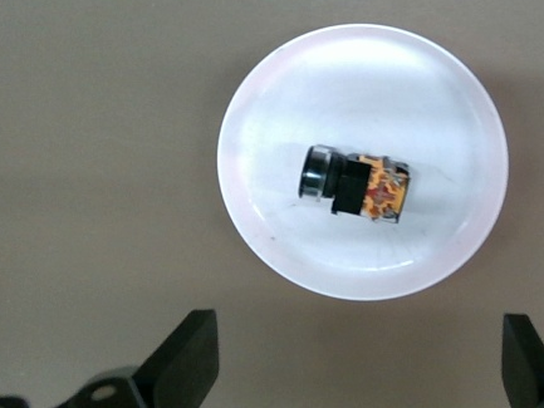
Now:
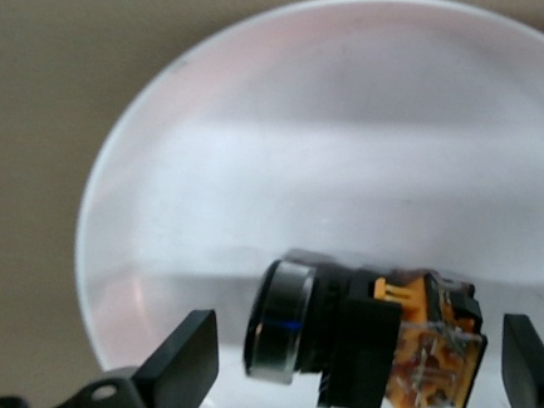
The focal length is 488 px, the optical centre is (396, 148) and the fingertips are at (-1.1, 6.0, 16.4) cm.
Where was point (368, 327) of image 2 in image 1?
[355, 170]
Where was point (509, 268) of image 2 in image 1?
[425, 158]
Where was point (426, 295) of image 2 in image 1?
[383, 162]
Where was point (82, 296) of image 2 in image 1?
[217, 161]
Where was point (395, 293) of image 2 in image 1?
[369, 161]
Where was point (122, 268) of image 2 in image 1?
[233, 151]
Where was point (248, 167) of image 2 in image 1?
[299, 102]
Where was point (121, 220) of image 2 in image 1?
[235, 126]
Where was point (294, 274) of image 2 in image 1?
[321, 152]
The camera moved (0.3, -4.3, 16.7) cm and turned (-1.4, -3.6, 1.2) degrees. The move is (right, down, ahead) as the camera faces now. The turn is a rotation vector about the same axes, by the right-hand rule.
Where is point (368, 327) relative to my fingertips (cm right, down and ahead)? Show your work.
In image 1: (355, 170)
Lens distortion: small
Corrected for the turn = (355, 170) rotated by (1.4, 3.6, -1.2) degrees = (386, 159)
Parallax in y = 159 - 327 = -168 px
Pixels from centre = 159 - 148 = 11 px
Depth = (focal length * move down - pixels from centre * move ahead) / parallax = (488 * (-4.3) - 11 * 16.7) / (-168) = (-2098.4 - 183.7) / (-168) = -2282.1 / (-168) = 13.6 cm
Right of the camera = (x - centre x) * depth / focal length = (368 - 396) * 13.6 / 488 = -0.8 cm
Down from the camera = (y - centre y) * depth / focal length = (327 - 148) * 13.6 / 488 = 5.0 cm
From the fingertips = (right, down, depth) - fingertips = (-0.8, 5.0, 13.6) - (-1.1, 6.0, 16.4) = (0.3, -1.0, -2.8) cm
Would closing now pinch that exact spot? maybe
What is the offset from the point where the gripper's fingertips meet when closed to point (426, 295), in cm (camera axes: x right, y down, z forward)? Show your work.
In image 1: (383, 162)
Lens distortion: small
Corrected for the turn = (383, 162) rotated by (1.4, 3.6, -1.2) degrees = (414, 150)
Parallax in y = 150 - 295 = -145 px
Pixels from centre = 150 - 148 = 2 px
Depth = (focal length * move down - pixels from centre * move ahead) / parallax = (488 * (-4.3) - 2 * 16.7) / (-145) = (-2098.4 - 33.4) / (-145) = -2131.8 / (-145) = 14.7 cm
Right of the camera = (x - centre x) * depth / focal length = (426 - 396) * 14.7 / 488 = 0.9 cm
Down from the camera = (y - centre y) * depth / focal length = (295 - 148) * 14.7 / 488 = 4.4 cm
From the fingertips = (right, down, depth) - fingertips = (0.9, 4.4, 14.7) - (-1.1, 6.0, 16.4) = (2.0, -1.6, -1.7) cm
Would closing now pinch that exact spot? maybe
